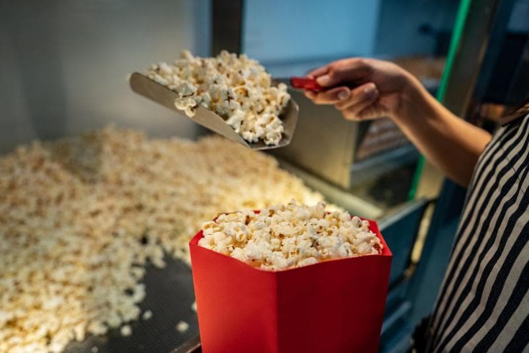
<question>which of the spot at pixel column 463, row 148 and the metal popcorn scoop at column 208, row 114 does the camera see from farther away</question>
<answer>spot at pixel column 463, row 148</answer>
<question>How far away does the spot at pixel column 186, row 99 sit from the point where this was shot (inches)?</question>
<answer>16.1</answer>
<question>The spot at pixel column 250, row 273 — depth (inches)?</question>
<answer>12.1</answer>
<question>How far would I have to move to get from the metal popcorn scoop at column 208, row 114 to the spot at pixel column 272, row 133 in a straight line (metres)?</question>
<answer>0.059</answer>
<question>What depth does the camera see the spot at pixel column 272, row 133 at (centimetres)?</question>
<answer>42.6</answer>
